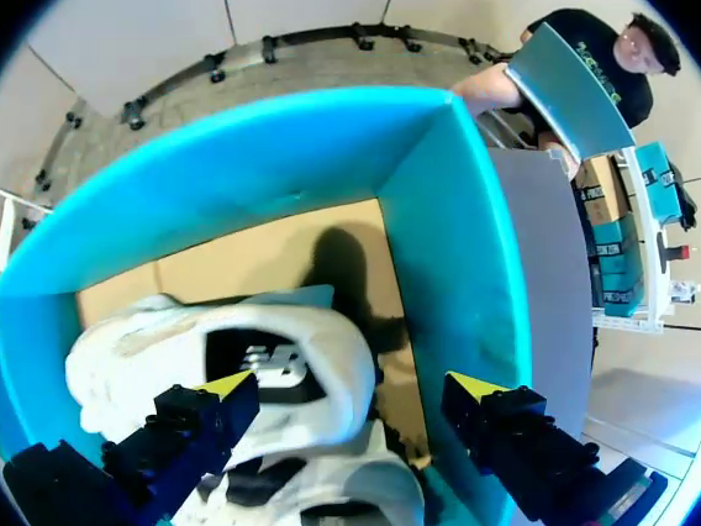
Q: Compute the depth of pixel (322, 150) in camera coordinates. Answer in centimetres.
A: 11.6cm
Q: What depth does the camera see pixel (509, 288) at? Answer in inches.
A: 3.5in
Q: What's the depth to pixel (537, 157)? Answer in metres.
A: 0.272m
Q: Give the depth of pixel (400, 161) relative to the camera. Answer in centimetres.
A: 15.0cm
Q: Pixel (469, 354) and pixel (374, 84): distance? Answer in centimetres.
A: 137.7cm
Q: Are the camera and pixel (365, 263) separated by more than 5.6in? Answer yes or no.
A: yes
